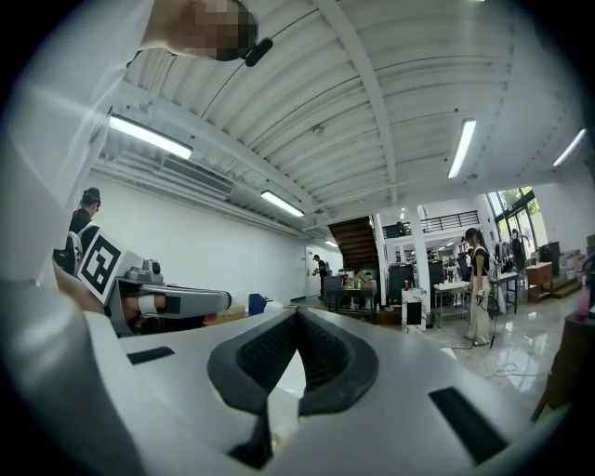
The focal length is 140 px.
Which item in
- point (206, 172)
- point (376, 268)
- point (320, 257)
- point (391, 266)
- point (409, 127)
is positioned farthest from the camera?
point (320, 257)

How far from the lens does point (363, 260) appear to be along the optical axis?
418.5 cm

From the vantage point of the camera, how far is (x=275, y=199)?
2.333 meters

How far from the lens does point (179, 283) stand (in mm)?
1949

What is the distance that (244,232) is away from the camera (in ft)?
10.429

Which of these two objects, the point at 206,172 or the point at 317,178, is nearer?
the point at 206,172

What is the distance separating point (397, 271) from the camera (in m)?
2.724

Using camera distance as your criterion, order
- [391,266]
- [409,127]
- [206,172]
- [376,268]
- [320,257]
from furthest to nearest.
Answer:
1. [320,257]
2. [376,268]
3. [391,266]
4. [206,172]
5. [409,127]

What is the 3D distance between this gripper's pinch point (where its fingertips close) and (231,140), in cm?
202.5

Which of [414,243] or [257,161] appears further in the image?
[414,243]

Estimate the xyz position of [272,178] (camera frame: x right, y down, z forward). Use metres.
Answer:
(-0.409, -0.949, 2.074)

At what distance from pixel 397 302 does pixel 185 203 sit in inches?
185.03

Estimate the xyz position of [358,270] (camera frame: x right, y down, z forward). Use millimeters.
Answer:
(1773, 940, 3955)

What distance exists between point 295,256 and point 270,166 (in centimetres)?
306.3

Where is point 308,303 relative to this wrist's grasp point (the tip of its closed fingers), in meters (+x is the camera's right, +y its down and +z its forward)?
(0.282, 1.894, 3.873)

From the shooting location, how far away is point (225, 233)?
9.194 feet

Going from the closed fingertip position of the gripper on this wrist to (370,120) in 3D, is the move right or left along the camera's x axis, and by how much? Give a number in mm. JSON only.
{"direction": "right", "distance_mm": 836}

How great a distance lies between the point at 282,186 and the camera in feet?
7.549

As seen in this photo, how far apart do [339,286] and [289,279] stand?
5.226ft

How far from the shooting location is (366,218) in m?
3.765

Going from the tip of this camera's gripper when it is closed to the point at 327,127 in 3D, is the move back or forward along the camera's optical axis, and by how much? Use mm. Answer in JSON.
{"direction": "forward", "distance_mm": 1294}

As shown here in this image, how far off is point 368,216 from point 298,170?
2508mm

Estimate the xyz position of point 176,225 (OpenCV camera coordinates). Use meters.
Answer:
(-2.158, -0.233, 2.000)

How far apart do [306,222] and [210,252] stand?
8.381 feet

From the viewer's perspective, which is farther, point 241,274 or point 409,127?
point 241,274

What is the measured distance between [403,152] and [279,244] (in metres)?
3.533

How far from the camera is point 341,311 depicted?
9.492 feet
